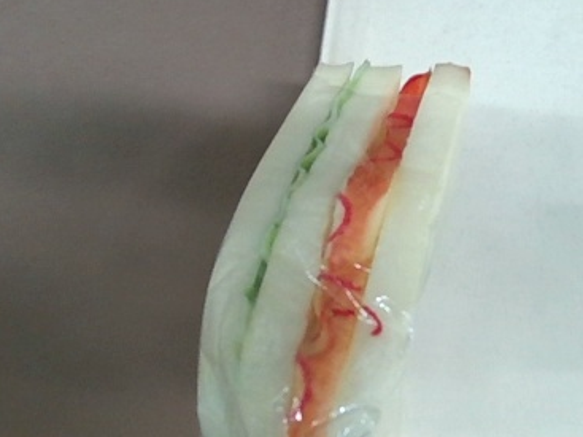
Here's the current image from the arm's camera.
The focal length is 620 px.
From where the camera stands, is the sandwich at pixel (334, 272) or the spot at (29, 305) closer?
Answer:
sandwich at pixel (334, 272)
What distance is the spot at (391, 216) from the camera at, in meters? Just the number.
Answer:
0.132
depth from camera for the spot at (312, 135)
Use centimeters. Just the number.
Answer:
15.0
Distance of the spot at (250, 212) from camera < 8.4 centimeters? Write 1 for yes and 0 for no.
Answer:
0
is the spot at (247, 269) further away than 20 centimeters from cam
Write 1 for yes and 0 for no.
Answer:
0
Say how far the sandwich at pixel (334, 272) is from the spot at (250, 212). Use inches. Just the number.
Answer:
1.0
